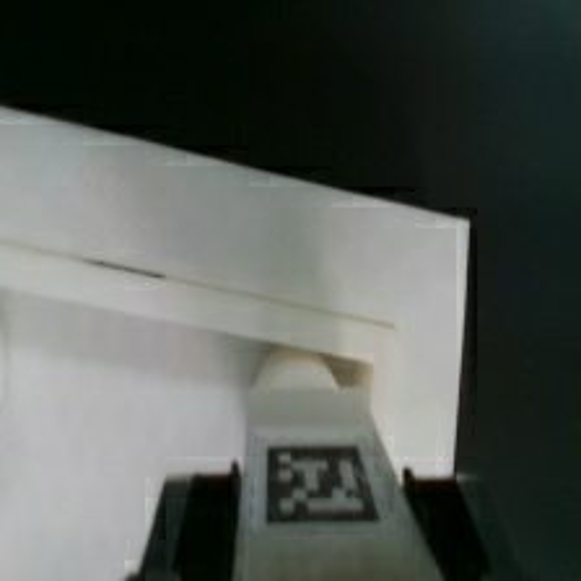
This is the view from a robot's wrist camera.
From the camera, how far is the spot at <278, 71> in cm? Tell me briefly.
Answer: Estimated at 14.2 centimeters.
Calculate the distance from the spot at <278, 216> to the spot at <32, 346>. Use cm. Tell me briefly.
Answer: ~8.7 centimeters
Let me know how far beyond the spot at <276, 229> the spot at <102, 470> sits along the viewing direction. Use cm. Answer in a sentence.
Answer: It's 2.3 centimeters deeper.
Report the depth value at the spot at <224, 263>. Use cm. Tell me briefly.
Answer: 11.7 centimeters or so.
